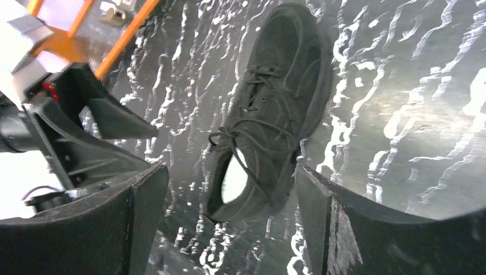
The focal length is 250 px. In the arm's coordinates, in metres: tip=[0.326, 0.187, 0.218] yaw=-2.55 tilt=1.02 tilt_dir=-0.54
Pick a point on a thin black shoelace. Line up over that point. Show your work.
Thin black shoelace: at (230, 132)
Going straight down, the gripper lands at: (326, 153)
Offset right in the image ≈ -0.081 m
Offset up in the image ≈ 0.027 m
Image right, in the arm's axes = (cos(yaw), sin(yaw)) = (cos(-2.55), sin(-2.55)) = (-0.830, -0.558)
Image up, in the arm's axes = (-sin(yaw), cos(yaw)) = (0.558, -0.830)
Move = offset right × image right + offset up × image up = -0.081 × (-0.830, -0.558) + 0.027 × (0.558, -0.830) = (0.082, 0.023) m
New position = tip + move = (0.326, 0.187) + (0.082, 0.023) = (0.408, 0.210) m
Distance to move = √(0.082² + 0.023²) = 0.085 m
Lined up to begin with (within 0.02 m)? 0.085 ≥ 0.02, so no
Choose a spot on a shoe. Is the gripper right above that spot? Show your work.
Shoe: at (275, 114)
Going straight down, the gripper lands at: (326, 153)
Offset right in the image ≈ -0.034 m
Offset up in the image ≈ 0.046 m
Image right, in the arm's axes = (cos(yaw), sin(yaw)) = (cos(-2.55), sin(-2.55)) = (-0.830, -0.558)
Image up, in the arm's axes = (-sin(yaw), cos(yaw)) = (0.558, -0.830)
Move = offset right × image right + offset up × image up = -0.034 × (-0.830, -0.558) + 0.046 × (0.558, -0.830) = (0.054, -0.019) m
New position = tip + move = (0.326, 0.187) + (0.054, -0.019) = (0.380, 0.168) m
Distance to move = √(0.054² + (-0.019)²) = 0.057 m
Lined up (within 0.02 m)? 0.057 ≥ 0.02, so no
